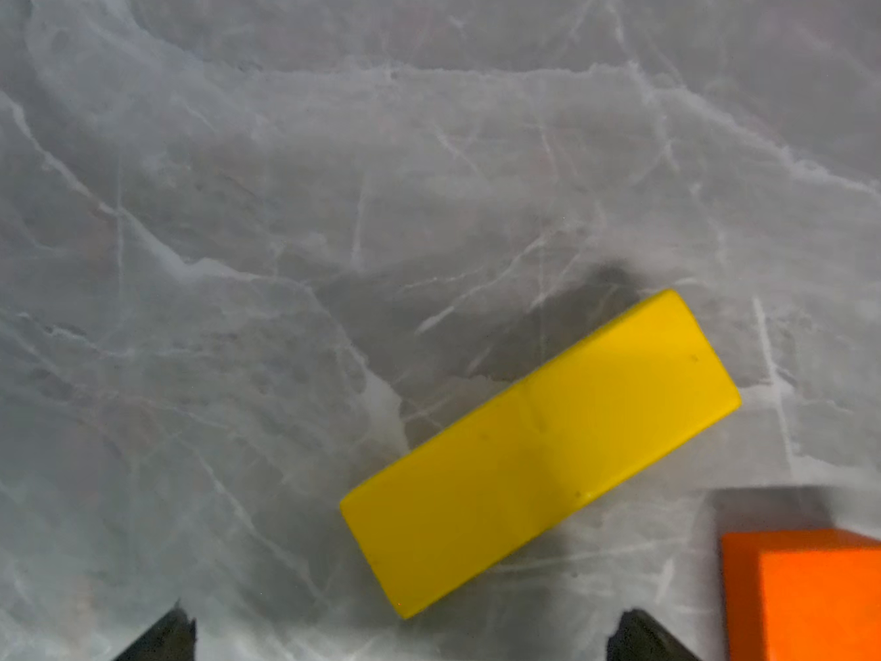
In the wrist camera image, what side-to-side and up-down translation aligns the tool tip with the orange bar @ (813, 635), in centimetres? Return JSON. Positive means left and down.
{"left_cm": -8.8, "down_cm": 0.2}
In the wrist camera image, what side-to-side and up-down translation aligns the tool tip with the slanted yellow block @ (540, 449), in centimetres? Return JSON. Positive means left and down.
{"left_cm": -2.9, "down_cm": -3.0}
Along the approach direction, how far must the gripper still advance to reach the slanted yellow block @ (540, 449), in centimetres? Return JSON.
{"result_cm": 2.1}
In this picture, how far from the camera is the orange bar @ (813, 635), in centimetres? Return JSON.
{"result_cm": 9.6}
